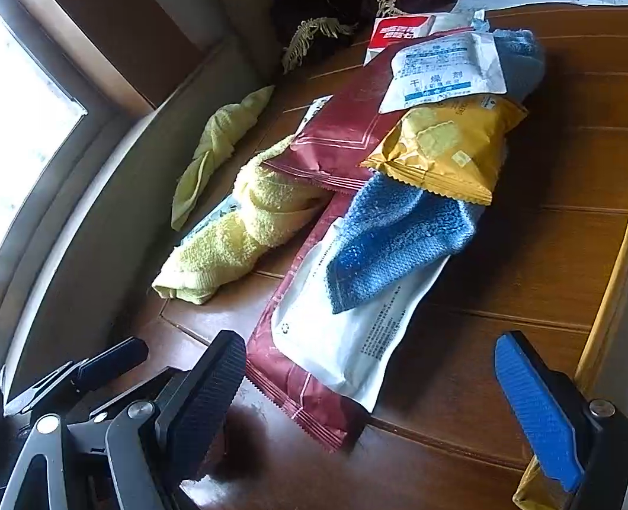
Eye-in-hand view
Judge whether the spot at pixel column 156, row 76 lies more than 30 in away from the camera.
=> no
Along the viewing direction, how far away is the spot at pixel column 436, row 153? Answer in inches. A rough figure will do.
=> Estimated at 6 in.
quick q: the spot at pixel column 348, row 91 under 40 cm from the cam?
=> yes
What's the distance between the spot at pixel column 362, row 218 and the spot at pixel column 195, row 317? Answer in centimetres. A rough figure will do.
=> Approximately 18 cm.
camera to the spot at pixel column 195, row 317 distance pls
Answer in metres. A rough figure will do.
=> Roughly 0.28 m from the viewpoint.
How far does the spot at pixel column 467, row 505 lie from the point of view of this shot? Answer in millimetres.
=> Looks like 115 mm.
